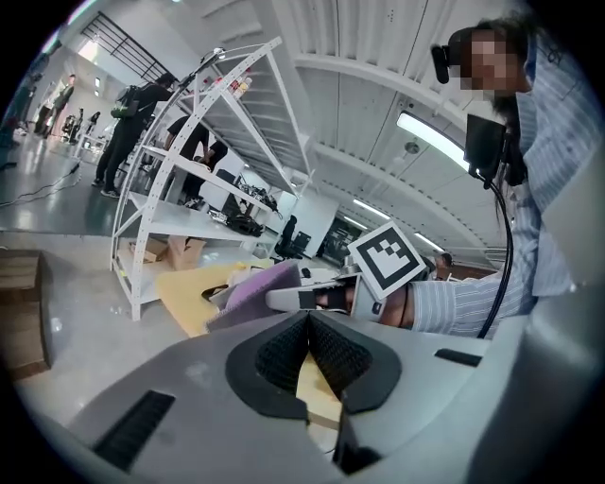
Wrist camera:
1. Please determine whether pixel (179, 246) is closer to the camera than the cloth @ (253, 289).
No
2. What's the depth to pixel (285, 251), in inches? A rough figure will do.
113 in
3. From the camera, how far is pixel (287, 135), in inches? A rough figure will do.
55 in
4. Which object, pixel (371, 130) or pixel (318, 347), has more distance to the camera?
Pixel (371, 130)
